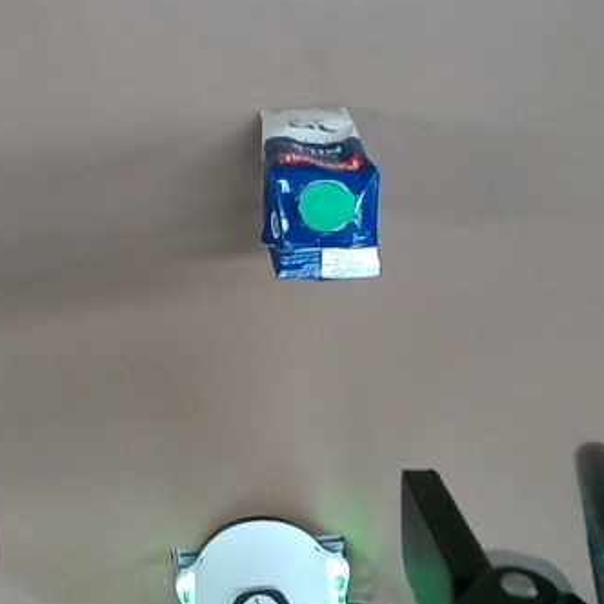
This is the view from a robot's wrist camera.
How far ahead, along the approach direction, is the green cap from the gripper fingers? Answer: 279 mm.
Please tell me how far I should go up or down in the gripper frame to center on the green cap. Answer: 41 mm up.
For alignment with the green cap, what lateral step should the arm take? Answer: 67 mm to the right.
